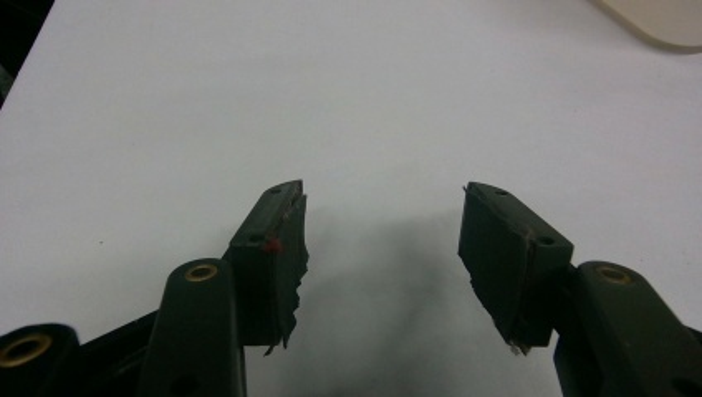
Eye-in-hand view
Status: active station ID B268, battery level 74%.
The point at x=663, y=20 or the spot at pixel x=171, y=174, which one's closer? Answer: the spot at pixel x=171, y=174
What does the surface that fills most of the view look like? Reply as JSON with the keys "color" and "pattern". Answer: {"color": "white or light grey", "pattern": "plain"}
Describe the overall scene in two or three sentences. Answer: Two dark gripper fingers reach in from the bottom of the view, held apart with nothing between them. Below them is a plain, pale surface that is mostly bare. Part of a beige object with a rounded edge shows in the top right corner, and the top left corner is dark.
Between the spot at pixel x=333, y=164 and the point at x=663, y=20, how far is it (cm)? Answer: 21 centimetres
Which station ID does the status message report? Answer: B268
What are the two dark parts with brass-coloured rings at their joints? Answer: Robot gripper fingers
